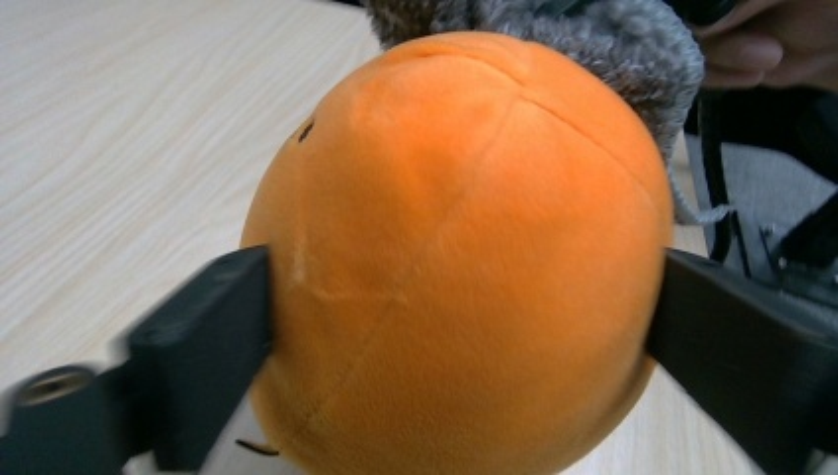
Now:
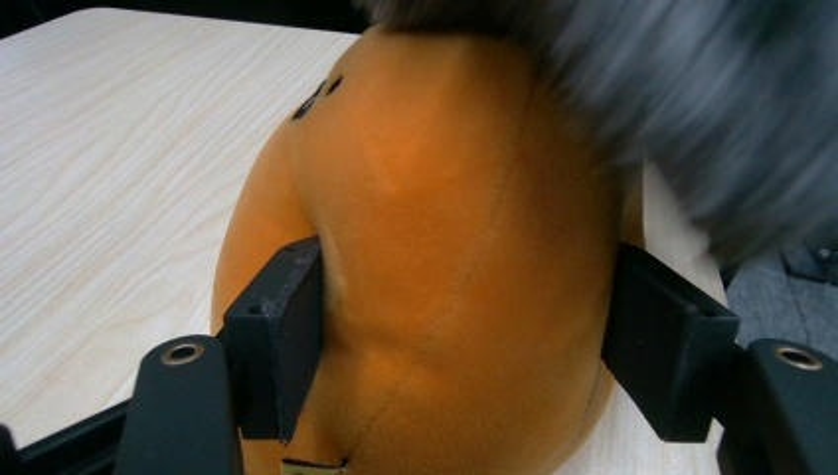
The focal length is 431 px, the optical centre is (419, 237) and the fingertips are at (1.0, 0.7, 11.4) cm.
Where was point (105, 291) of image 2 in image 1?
[150, 250]
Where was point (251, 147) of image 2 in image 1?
[282, 119]
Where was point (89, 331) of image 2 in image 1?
[139, 287]
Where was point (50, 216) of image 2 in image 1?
[86, 171]
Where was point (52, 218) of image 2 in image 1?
[88, 173]
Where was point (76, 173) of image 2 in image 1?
[106, 129]
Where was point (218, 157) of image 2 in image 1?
[249, 126]
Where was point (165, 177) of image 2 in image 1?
[197, 141]
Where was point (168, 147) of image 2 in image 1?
[199, 111]
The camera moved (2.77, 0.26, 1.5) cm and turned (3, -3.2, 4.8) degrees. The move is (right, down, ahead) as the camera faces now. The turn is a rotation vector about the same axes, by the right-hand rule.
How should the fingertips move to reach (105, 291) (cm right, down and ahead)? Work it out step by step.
In image 1: (150, 250)
Lens distortion: small
With the camera's turn undone = (150, 250) rotated by (-3, 3.2, -4.8) degrees = (184, 293)
Parallax in x = 184 - 105 = 79 px
Pixels from centre = 184 - 419 = -235 px
Depth = (focal length * move right - pixels from centre * move ahead) / parallax = (431 * 2.77 - (-235) * 1.5) / 79 = (1193.87 - (-352.5)) / 79 = 1546.37 / 79 = 19.6 cm
Right of the camera ≈ -14.5 cm
Down from the camera ≈ 2.5 cm
Offset = (right, down, depth) - fingertips = (-14.5, 2.5, 19.6) - (1.0, 0.7, 11.4) = (-15.5, 1.8, 8.2) cm
Between the fingers? no
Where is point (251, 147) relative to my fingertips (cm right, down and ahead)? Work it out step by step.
In image 1: (282, 119)
Lens distortion: small
With the camera's turn undone = (282, 119) rotated by (-3, 3.2, -4.8) degrees = (301, 155)
Parallax in x = 301 - 251 = 50 px
Pixels from centre = 301 - 419 = -118 px
Depth = (focal length * move right - pixels from centre * move ahead) / parallax = (431 * 2.77 - (-118) * 1.5) / 50 = (1193.87 - (-177)) / 50 = 1370.87 / 50 = 27.4 cm
Right of the camera = (x - centre x) * depth / focal length = (251 - 419) * 27.4 / 431 = -10.7 cm
Down from the camera = (y - centre y) * depth / focal length = (147 - 237) * 27.4 / 431 = -5.7 cm
Offset = (right, down, depth) - fingertips = (-10.7, -5.7, 27.4) - (1.0, 0.7, 11.4) = (-11.7, -6.4, 16.0) cm
Between the fingers? no
